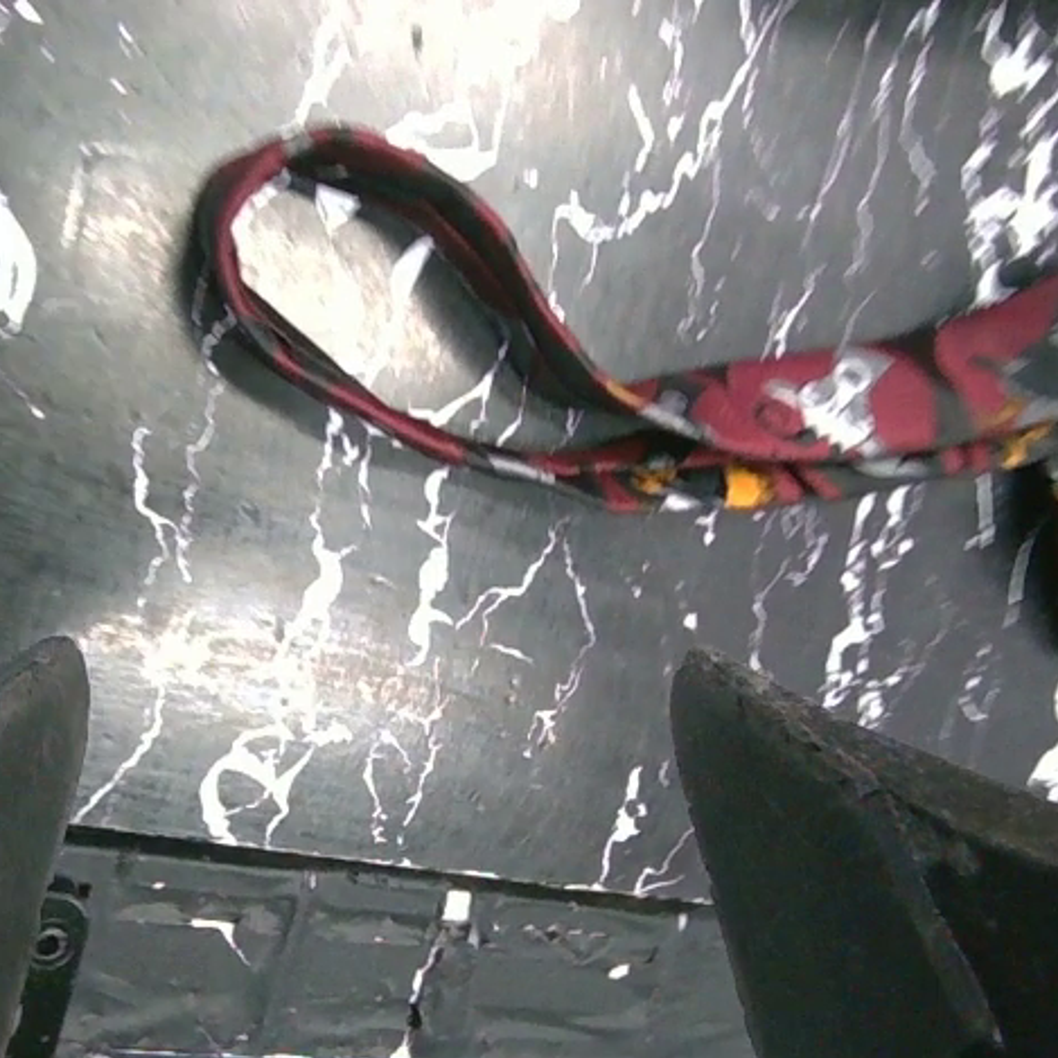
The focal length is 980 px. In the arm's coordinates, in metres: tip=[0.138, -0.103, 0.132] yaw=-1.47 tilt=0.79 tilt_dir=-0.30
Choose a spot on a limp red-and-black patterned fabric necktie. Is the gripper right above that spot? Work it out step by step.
Limp red-and-black patterned fabric necktie: at (806, 418)
Going straight down, the gripper lands at: (214, 546)
Offset right in the picture ≈ 0.184 m
Offset up in the picture ≈ 0.034 m
Picture right, in the arm's axes = (cos(yaw), sin(yaw)) = (cos(-1.47), sin(-1.47)) = (0.101, -0.995)
Picture up, in the arm's axes = (-sin(yaw), cos(yaw)) = (0.995, 0.101)
Move = offset right · picture right + offset up · picture up = 0.184 · (0.101, -0.995) + 0.034 · (0.995, 0.101) = (0.052, -0.180) m
Target = tip + move = (0.138, -0.103) + (0.052, -0.180) = (0.190, -0.283) m
Distance to move = √(0.052² + (-0.180)²) = 0.187 m
Lined up (within 0.02 m)? 0.187 ≥ 0.02, so no
